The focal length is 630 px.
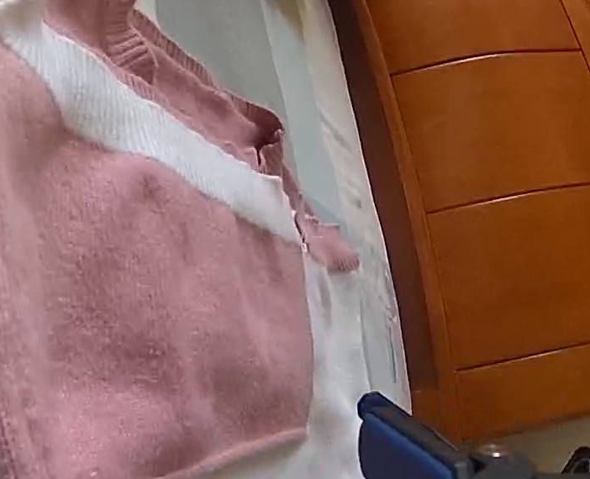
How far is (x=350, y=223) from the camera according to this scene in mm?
734

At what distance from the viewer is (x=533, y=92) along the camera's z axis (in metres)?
1.059

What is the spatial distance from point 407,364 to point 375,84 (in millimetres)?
476

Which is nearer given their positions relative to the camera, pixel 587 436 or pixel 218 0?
pixel 218 0

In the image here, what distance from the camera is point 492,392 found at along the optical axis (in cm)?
95.6

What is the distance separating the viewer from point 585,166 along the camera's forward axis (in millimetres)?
1031

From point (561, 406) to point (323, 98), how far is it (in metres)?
0.615

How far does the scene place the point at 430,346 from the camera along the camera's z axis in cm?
98.1

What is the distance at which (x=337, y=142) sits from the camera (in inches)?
31.43

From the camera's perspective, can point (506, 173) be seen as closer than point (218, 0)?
No

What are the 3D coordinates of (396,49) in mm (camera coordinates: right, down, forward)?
(192, -339, 1092)

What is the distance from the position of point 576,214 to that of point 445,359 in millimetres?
339

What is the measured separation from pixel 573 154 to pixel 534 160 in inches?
3.22

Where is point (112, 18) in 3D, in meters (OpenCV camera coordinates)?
(-0.070, -0.089, 0.232)

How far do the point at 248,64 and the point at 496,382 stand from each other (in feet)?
2.311

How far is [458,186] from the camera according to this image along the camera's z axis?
102.9cm

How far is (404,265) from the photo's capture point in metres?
1.016

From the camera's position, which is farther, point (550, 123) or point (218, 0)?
point (550, 123)

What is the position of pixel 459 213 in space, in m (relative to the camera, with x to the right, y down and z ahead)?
(0.274, -0.043, 1.019)

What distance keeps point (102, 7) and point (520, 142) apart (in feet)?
3.085

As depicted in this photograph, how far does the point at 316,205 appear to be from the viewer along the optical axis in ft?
1.929
